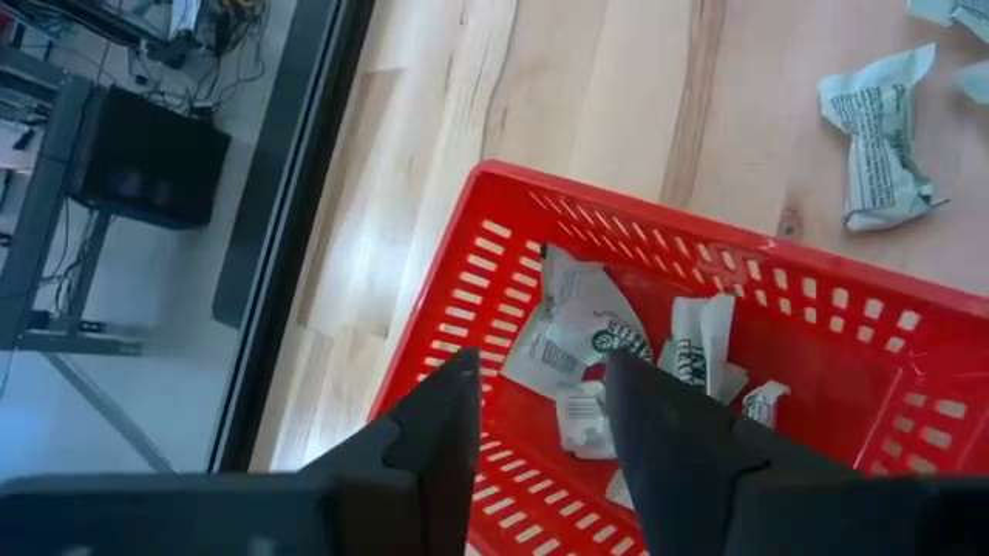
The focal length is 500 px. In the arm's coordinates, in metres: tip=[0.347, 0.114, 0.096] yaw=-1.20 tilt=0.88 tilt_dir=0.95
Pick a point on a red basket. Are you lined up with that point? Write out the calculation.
Red basket: pixel (870, 393)
Going straight down, the gripper lands at: (666, 407)
Offset right in the picture ≈ 0.061 m
Offset up in the picture ≈ -0.001 m
Picture right, in the arm's axes = (cos(yaw), sin(yaw)) = (cos(-1.20), sin(-1.20)) = (0.362, -0.932)
Picture up, in the arm's axes = (-sin(yaw), cos(yaw)) = (0.932, 0.362)
Move = offset right × picture right + offset up × picture up = 0.061 × (0.362, -0.932) + (-0.001) × (0.932, 0.362) = (0.021, -0.057) m
Target = tip + move = (0.347, 0.114) + (0.021, -0.057) = (0.368, 0.057) m
Distance to move = √(0.021² + (-0.057)²) = 0.061 m
Lined up (within 0.02 m)? 0.061 ≥ 0.02, so no
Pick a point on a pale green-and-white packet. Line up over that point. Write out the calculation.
Pale green-and-white packet: pixel (867, 94)
Going straight down, the gripper lands at: (666, 407)
Offset right in the picture ≈ 0.078 m
Offset up in the picture ≈ 0.089 m
Picture right, in the arm's axes = (cos(yaw), sin(yaw)) = (cos(-1.20), sin(-1.20)) = (0.362, -0.932)
Picture up, in the arm's axes = (-sin(yaw), cos(yaw)) = (0.932, 0.362)
Move = offset right × picture right + offset up × picture up = 0.078 × (0.362, -0.932) + 0.089 × (0.932, 0.362) = (0.111, -0.040) m
Target = tip + move = (0.347, 0.114) + (0.111, -0.040) = (0.458, 0.074) m
Distance to move = √(0.111² + (-0.040)²) = 0.118 m
Lined up before the move (within 0.02 m)? 0.118 ≥ 0.02, so no
